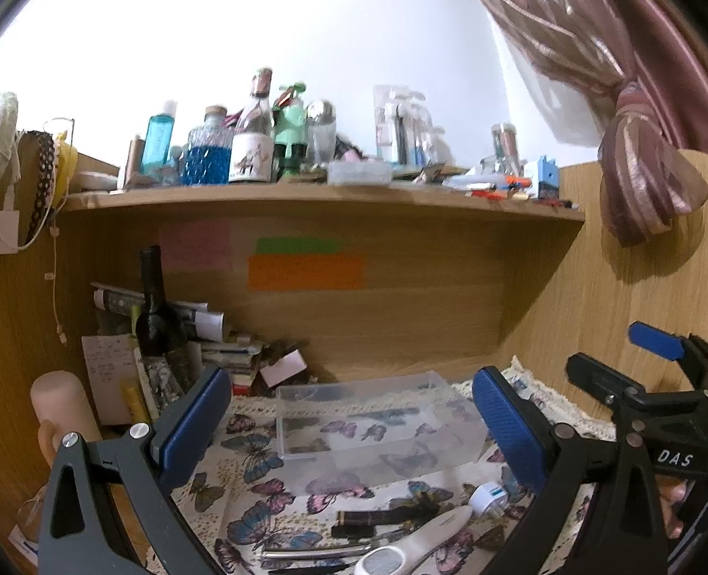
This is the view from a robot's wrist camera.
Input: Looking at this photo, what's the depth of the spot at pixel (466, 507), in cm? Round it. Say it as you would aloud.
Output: Twenty-three centimetres.
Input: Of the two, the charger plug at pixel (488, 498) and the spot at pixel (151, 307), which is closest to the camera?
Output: The charger plug at pixel (488, 498).
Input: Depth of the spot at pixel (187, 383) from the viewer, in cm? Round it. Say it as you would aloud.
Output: Thirty-two centimetres.
